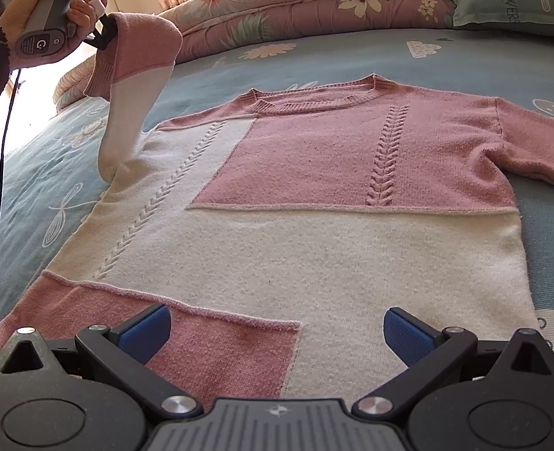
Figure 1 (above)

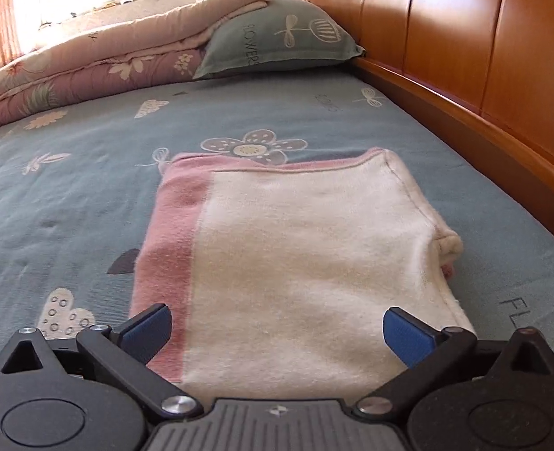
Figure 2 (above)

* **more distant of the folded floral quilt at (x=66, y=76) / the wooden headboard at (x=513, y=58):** the folded floral quilt
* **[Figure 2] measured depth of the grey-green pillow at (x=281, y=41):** 776 millimeters
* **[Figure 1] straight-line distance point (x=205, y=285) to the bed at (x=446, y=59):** 554 millimeters
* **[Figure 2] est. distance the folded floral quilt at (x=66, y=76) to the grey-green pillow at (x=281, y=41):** 702 millimeters
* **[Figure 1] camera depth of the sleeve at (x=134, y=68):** 373 millimeters
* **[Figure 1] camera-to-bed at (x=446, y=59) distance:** 487 millimeters
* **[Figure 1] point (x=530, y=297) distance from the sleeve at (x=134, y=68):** 473 millimeters
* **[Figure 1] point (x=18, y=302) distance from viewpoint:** 272 millimeters
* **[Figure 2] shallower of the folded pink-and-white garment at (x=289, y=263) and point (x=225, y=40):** the folded pink-and-white garment at (x=289, y=263)
